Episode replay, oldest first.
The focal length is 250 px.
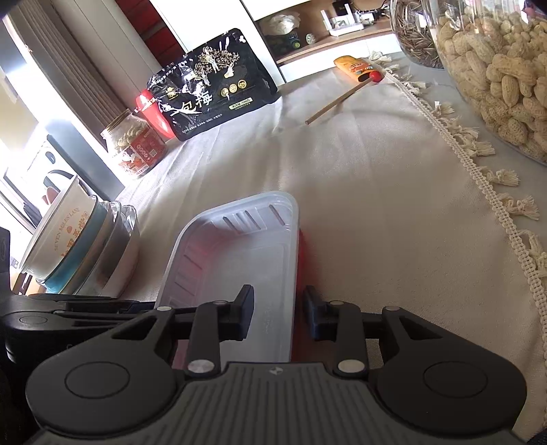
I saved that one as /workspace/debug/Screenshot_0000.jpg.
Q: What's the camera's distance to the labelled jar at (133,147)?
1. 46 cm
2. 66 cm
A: 1
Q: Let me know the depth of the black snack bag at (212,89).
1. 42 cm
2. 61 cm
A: 1
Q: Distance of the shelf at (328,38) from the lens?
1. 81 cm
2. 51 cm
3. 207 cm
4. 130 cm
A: 4
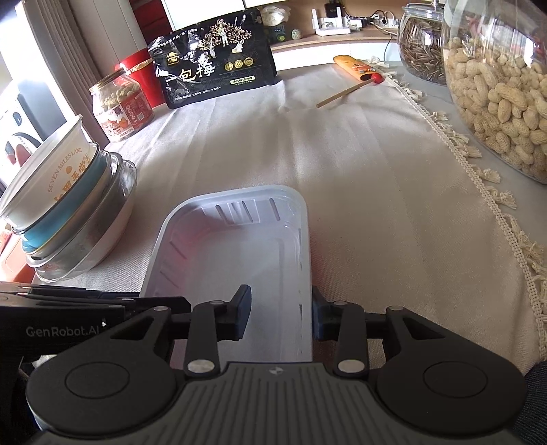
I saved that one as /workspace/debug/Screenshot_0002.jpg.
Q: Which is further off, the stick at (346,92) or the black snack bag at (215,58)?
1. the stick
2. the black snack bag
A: 2
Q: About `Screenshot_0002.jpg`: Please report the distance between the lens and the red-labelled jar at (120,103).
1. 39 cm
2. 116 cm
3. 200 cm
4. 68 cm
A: 1
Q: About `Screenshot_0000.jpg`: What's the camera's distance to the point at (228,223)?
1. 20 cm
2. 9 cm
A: 1
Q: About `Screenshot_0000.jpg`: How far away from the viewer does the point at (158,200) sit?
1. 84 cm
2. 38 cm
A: 2
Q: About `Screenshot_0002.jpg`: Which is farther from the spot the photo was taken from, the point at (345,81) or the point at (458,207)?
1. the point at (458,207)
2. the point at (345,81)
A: 2
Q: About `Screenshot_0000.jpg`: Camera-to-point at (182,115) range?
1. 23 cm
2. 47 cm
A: 2
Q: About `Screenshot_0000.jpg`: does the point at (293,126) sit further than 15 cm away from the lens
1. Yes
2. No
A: 1
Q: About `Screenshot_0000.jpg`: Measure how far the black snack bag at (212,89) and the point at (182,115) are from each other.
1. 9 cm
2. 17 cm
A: 1
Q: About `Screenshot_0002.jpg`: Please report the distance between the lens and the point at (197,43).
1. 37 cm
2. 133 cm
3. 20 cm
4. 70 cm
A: 1
